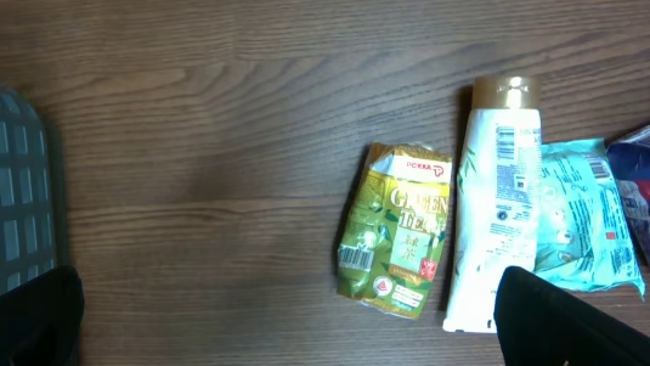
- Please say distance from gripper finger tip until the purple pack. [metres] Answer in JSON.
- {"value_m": 0.345}
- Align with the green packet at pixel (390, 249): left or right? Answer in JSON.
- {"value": "right"}
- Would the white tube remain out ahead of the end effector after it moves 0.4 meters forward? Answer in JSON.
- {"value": false}
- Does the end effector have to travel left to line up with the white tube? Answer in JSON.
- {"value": false}
